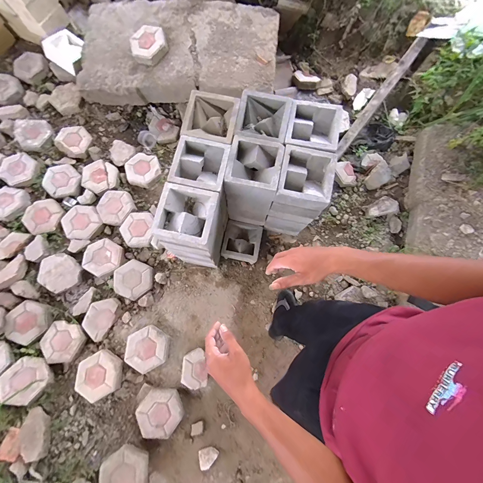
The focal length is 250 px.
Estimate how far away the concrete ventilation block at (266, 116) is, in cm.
98.2
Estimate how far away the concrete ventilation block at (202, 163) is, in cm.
95.6
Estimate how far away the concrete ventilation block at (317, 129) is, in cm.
98.1
